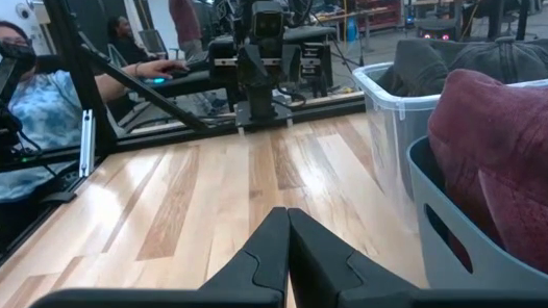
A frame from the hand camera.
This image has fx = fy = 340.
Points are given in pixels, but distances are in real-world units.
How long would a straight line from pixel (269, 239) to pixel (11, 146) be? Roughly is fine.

868 millimetres

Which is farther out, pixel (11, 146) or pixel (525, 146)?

Pixel (11, 146)

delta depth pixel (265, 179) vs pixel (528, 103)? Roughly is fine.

333 millimetres

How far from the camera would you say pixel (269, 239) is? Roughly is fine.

79 millimetres

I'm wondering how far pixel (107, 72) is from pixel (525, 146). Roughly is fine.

707 millimetres

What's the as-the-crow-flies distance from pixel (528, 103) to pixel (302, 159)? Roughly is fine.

389 millimetres

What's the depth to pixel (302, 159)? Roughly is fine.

561 millimetres

